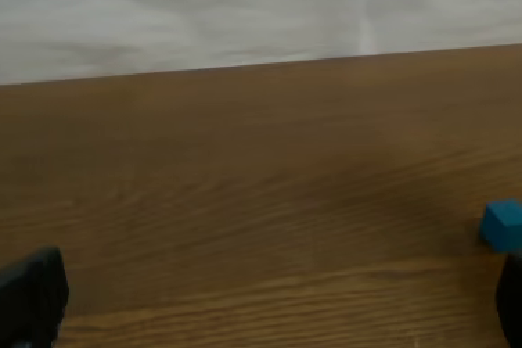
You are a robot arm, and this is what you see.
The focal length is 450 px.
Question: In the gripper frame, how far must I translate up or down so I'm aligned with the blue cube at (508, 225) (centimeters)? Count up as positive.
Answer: -14.4

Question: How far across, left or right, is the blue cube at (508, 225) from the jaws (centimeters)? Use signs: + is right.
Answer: 15.7

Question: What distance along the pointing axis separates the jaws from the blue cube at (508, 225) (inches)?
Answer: 7.7

